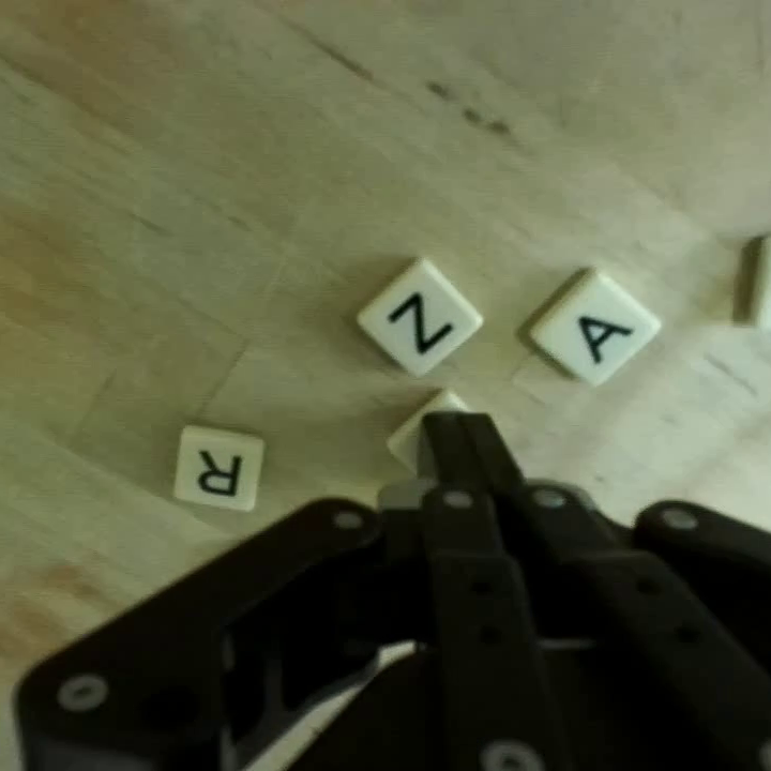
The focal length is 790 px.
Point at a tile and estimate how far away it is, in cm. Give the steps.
Location: (421, 319)
Endpoints: (387, 351), (454, 287)
Size in pixels = sqrt((454 - 387)^2 + (351 - 287)^2) = 93 px
Actual size ≈ 1.9 cm
Depth = focal length * actual size / size in pixels = 790 * 1.9 / 93 = 16.1 cm
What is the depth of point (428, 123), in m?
0.15
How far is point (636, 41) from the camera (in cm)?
13.8
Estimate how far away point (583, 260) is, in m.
0.16
